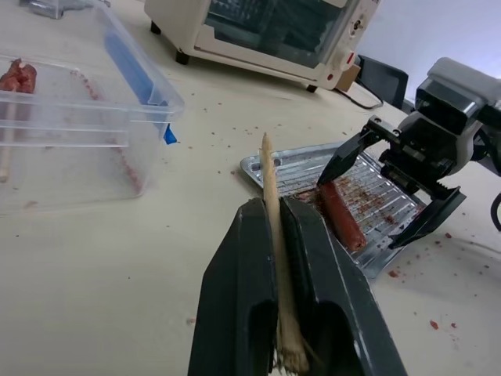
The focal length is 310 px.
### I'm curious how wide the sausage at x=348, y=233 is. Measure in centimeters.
My estimate is 1.7 cm.

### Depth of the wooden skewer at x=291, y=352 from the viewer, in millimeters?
It's roughly 62 mm from the lens.

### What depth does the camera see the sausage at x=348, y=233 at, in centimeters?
23.9 cm.

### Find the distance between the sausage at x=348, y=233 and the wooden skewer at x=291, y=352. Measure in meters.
~0.191 m

